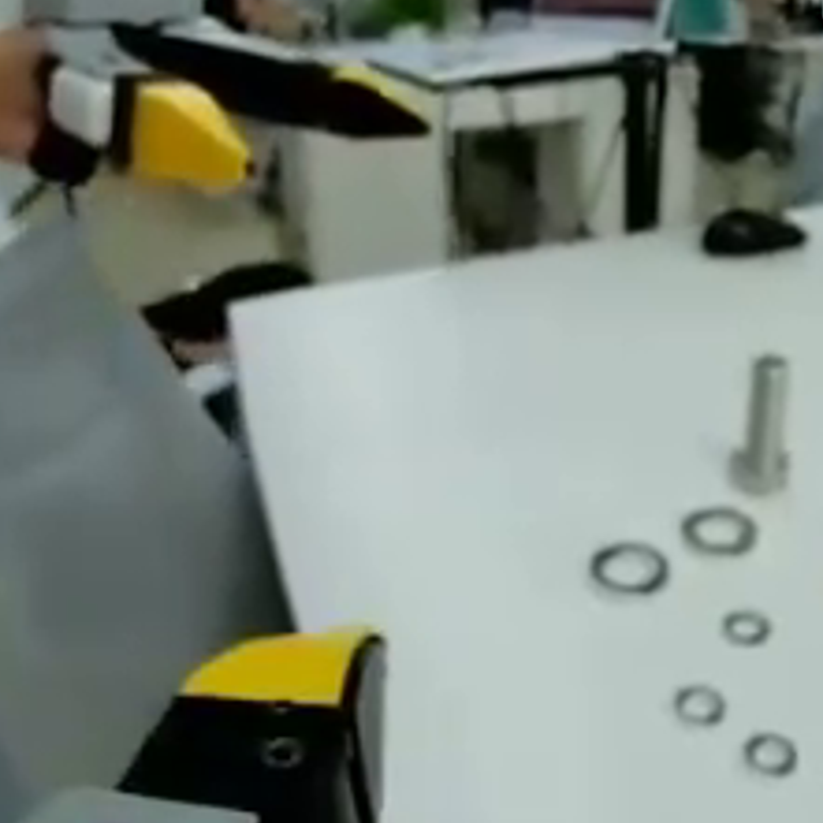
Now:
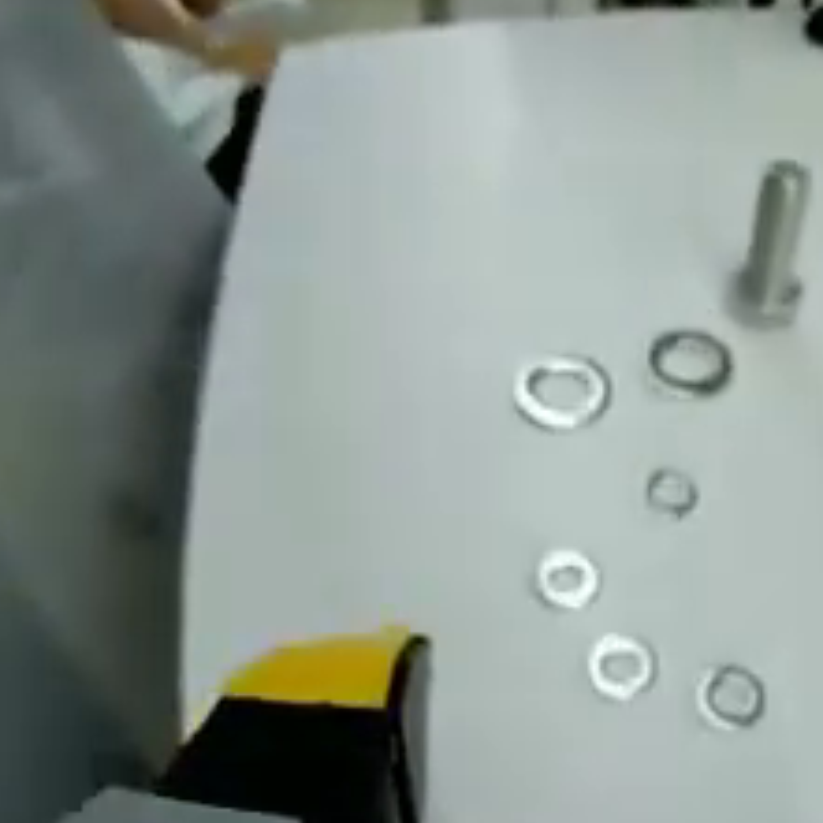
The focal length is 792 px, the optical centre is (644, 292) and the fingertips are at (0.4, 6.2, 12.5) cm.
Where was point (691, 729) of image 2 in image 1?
out of view
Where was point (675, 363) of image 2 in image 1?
[709, 533]
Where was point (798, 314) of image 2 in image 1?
[791, 477]
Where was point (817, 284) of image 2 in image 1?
[801, 451]
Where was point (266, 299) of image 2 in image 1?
[322, 535]
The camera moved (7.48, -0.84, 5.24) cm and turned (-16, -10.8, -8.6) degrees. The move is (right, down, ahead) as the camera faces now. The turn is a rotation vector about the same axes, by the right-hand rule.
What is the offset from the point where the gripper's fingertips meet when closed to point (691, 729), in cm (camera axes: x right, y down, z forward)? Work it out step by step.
Match in image 1: out of view, so can't triangulate
Estimated depth ≈ 18.9 cm
Right of the camera ≈ 1.3 cm
Down from the camera ≈ 11.7 cm
From the fingertips = (right, down, depth) - fingertips = (1.3, 11.7, 18.9) - (0.4, 6.2, 12.5) = (0.9, 5.5, 6.4) cm
Between the fingers? no
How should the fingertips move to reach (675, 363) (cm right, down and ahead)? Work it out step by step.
Match in image 1: (709, 533)
Lens distortion: small
With the camera's turn undone = (709, 533) rotated by (16, 10.8, 8.6) degrees = (837, 327)
Shift in x = 837 - 675 = 162 px
Pixels from centre = 837 - 644 = 193 px
Depth = (focal length * move right - pixels from centre * move ahead) / shift = (792 * 7.48 - 193 * 5.24) / 162 = (5924.16 - 1011.32) / 162 = 4912.84 / 162 = 30.3 cm
Right of the camera = (x - centre x) * depth / focal length = (675 - 644) * 30.3 / 792 = 1.2 cm
Down from the camera = (y - centre y) * depth / focal length = (363 - 292) * 30.3 / 792 = 2.7 cm
From the fingertips = (right, down, depth) - fingertips = (1.2, 2.7, 30.3) - (0.4, 6.2, 12.5) = (0.8, -3.5, 17.8) cm
Between the fingers? no
